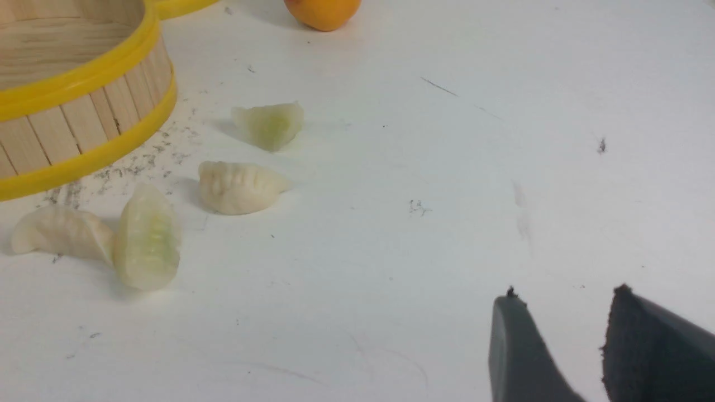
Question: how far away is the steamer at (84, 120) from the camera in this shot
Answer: The depth is 0.322 metres.

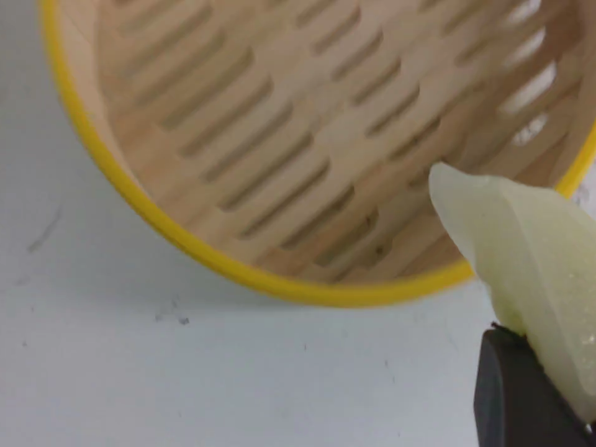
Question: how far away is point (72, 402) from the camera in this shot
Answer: The depth is 0.286 metres.

